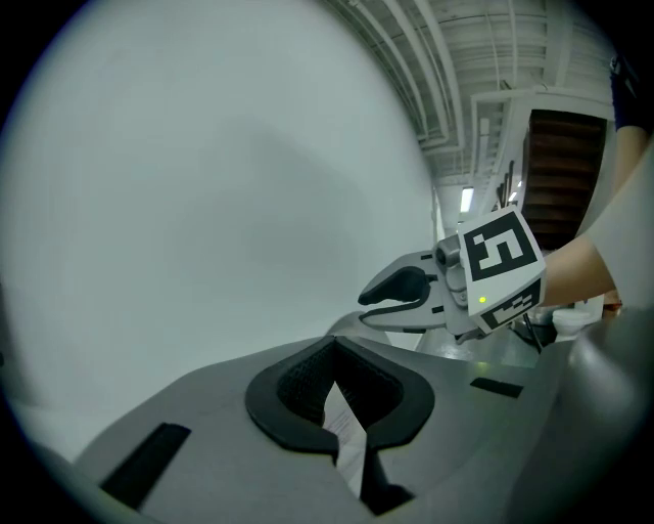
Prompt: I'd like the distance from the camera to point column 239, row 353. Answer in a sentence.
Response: It's roughly 17.9 cm from the lens.

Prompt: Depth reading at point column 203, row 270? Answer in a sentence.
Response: It's roughly 14.9 cm from the lens.

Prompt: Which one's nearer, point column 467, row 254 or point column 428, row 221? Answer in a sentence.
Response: That's point column 467, row 254.

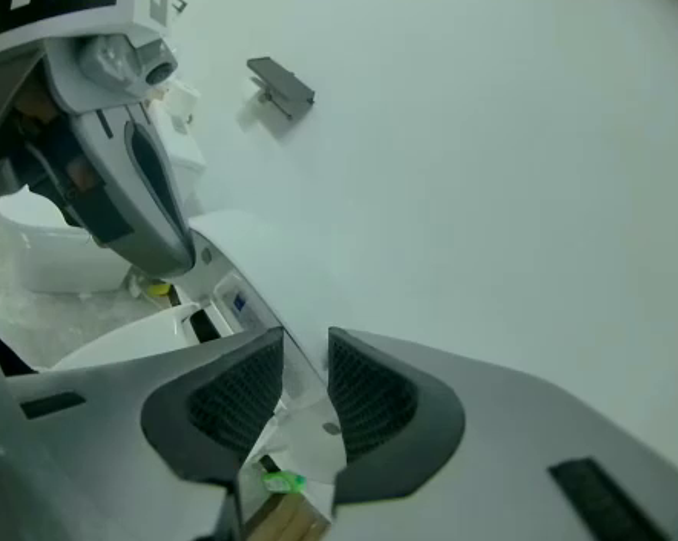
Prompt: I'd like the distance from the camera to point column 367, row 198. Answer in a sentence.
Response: It's roughly 57.5 cm from the lens.

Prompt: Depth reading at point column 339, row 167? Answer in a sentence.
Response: It's roughly 58.5 cm from the lens.

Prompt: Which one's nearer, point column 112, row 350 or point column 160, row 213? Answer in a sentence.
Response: That's point column 160, row 213.

